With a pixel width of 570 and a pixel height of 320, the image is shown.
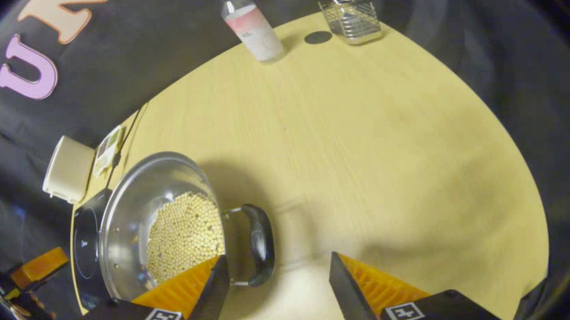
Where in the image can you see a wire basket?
[351,15]

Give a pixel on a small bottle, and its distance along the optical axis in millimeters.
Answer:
(250, 24), 286 millimeters

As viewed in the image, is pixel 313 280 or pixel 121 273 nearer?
pixel 313 280

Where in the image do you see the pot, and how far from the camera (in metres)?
(136, 200), 0.284 metres

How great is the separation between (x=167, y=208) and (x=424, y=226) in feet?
1.092

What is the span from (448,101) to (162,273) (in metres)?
0.470

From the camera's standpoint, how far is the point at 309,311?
17.0 centimetres

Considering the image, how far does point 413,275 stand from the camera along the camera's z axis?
150mm

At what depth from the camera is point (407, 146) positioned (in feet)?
0.689

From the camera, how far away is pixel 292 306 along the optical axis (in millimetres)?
178

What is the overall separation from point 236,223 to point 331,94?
224 millimetres

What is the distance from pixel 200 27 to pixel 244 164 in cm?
38.2

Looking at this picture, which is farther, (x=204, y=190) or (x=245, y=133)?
(x=245, y=133)

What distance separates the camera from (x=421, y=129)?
211mm

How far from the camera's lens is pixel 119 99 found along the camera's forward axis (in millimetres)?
491

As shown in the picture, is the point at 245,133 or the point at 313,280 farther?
the point at 245,133

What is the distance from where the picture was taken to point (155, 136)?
43.6 centimetres

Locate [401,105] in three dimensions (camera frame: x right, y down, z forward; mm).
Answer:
(141, -75, 233)

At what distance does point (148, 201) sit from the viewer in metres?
0.293

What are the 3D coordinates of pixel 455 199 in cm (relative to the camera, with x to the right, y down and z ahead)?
(16.7, 4.0, 16.5)
